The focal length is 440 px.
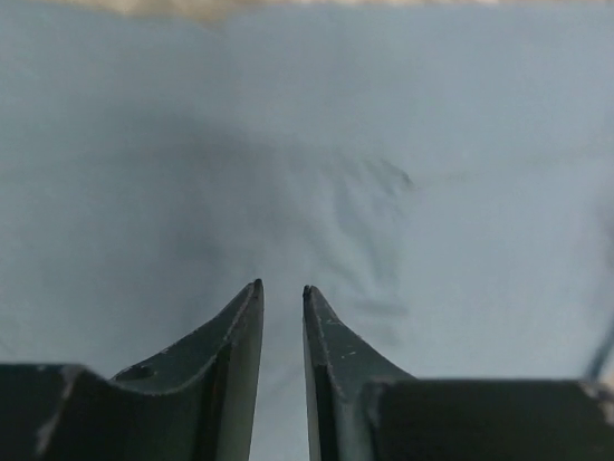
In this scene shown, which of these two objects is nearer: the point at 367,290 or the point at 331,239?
the point at 331,239

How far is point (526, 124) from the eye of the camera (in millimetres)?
307

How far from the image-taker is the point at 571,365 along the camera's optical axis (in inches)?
16.88

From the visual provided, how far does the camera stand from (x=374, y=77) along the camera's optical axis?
24.0 centimetres

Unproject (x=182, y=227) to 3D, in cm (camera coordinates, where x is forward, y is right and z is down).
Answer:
(21.1, -6.0, -0.2)

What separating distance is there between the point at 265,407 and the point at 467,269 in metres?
0.172

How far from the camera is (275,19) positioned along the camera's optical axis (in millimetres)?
208

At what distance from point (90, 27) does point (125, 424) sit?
0.586 feet

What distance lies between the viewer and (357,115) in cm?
24.3

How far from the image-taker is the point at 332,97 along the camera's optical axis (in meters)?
0.233

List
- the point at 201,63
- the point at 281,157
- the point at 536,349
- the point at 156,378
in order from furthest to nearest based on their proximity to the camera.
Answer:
the point at 536,349
the point at 281,157
the point at 201,63
the point at 156,378

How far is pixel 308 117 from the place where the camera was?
23.0cm

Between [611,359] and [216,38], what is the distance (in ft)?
1.688

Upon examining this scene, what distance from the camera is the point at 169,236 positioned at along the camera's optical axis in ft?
0.687

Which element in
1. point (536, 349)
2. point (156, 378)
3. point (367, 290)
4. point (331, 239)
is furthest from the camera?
point (536, 349)

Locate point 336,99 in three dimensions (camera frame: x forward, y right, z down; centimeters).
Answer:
(23.5, 1.6, -6.9)

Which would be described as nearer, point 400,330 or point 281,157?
point 281,157

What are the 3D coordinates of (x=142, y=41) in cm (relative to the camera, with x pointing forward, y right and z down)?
(18.3, -6.9, -7.9)

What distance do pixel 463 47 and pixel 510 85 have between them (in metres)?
0.050

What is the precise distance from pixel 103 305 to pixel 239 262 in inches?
2.71

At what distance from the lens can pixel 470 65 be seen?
0.884ft

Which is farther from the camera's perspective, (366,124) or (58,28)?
(366,124)

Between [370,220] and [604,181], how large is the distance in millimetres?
245
